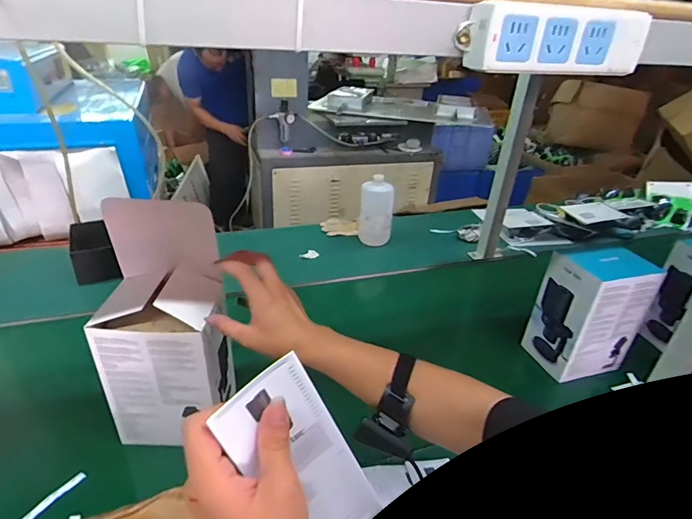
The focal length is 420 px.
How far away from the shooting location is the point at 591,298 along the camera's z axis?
2.401 feet

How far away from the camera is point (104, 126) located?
1.341 metres

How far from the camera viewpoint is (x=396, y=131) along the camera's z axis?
2.483 meters

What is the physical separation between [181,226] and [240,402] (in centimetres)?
37.2

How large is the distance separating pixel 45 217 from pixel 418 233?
121.0 centimetres

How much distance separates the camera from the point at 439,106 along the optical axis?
2530 millimetres

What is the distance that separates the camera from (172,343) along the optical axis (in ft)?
1.822

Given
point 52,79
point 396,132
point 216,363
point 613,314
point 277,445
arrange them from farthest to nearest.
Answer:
point 396,132, point 52,79, point 613,314, point 216,363, point 277,445

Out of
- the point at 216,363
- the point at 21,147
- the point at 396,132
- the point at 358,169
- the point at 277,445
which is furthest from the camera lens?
the point at 396,132

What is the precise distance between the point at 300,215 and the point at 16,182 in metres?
1.303

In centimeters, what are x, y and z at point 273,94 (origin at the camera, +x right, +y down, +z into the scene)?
(-38.3, -86.3, 222.4)

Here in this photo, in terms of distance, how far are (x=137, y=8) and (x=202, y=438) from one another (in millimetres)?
292

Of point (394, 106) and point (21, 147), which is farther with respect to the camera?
point (394, 106)

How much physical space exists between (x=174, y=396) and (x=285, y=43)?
496 mm

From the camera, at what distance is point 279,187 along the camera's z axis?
2.260 metres

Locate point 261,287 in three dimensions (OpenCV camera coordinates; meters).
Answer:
(-0.104, 0.034, 0.520)

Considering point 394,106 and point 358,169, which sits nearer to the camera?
point 358,169

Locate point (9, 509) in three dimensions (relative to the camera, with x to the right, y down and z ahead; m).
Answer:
(-0.611, 0.455, 0.771)

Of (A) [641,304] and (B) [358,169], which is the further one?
(B) [358,169]

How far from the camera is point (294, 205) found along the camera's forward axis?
233.3cm

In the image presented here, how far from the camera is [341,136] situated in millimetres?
2307

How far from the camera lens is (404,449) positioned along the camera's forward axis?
50.2cm

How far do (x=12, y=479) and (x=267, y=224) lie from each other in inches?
69.15
